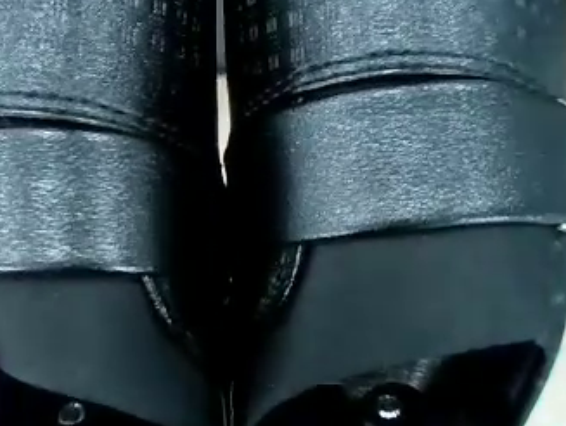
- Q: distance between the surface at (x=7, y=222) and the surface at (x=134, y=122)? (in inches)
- 0.9 inches
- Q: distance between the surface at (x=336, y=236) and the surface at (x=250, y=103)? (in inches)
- 1.1 inches
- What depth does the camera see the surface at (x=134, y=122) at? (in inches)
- 3.5 inches
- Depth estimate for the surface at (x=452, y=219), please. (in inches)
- 3.4 inches
